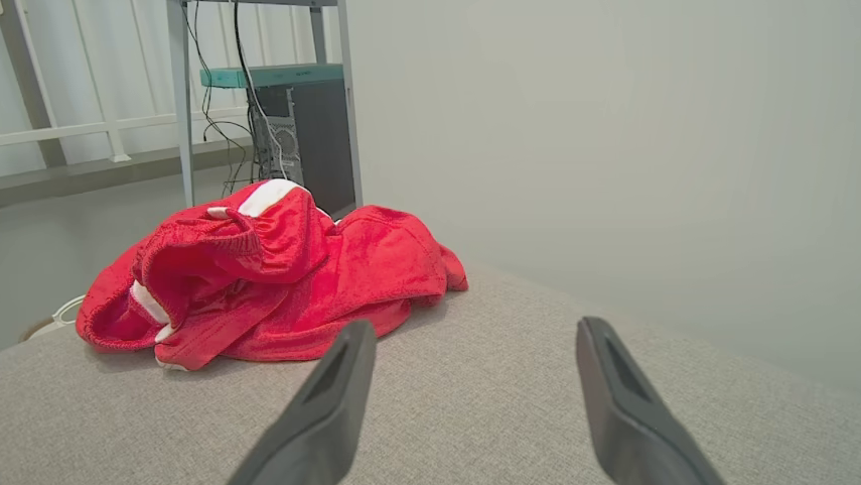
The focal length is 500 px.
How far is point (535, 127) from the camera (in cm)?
72.4
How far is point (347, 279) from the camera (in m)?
0.362
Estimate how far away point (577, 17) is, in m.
0.636
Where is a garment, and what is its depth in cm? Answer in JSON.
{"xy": [268, 280], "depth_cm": 34.5}
